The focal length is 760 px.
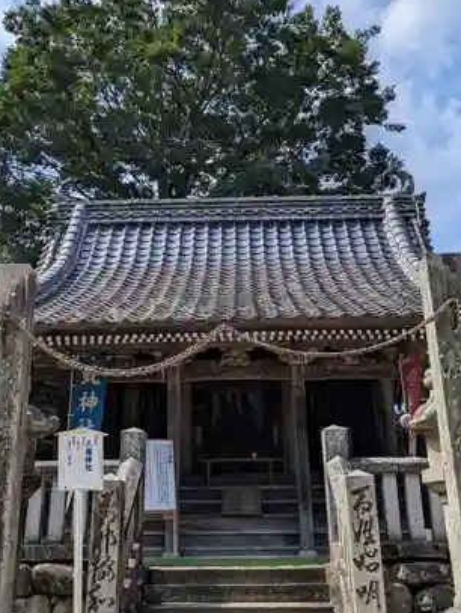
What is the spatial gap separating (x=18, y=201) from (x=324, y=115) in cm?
1070

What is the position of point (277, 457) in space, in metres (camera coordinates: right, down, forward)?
(0.84, 2.66, 13.68)

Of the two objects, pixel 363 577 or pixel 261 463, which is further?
pixel 261 463

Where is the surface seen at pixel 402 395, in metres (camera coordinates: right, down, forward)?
(2.89, 1.47, 12.86)

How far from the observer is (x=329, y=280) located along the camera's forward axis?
45.4 feet

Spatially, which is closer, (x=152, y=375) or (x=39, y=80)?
(x=152, y=375)

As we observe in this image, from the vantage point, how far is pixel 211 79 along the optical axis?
24.6 metres

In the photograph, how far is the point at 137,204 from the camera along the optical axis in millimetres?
17489

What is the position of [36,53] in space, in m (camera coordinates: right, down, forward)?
(-6.53, -8.53, 24.88)

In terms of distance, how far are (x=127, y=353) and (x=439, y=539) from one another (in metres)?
5.72

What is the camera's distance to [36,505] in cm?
886

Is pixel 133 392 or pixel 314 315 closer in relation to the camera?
pixel 314 315

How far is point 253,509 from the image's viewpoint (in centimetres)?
1268

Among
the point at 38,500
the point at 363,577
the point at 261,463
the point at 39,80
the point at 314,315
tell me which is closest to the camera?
the point at 363,577

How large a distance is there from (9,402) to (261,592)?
3.80 m

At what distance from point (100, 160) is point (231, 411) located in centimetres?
1282

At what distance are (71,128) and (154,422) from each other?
13.0 metres

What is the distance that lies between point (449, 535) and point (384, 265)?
8284mm

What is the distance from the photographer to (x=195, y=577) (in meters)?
9.13

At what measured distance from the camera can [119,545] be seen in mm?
7829

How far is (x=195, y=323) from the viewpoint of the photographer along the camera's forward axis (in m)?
11.3

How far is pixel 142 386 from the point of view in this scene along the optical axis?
13911 mm

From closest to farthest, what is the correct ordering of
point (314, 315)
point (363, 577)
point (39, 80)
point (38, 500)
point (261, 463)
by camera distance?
point (363, 577)
point (38, 500)
point (314, 315)
point (261, 463)
point (39, 80)
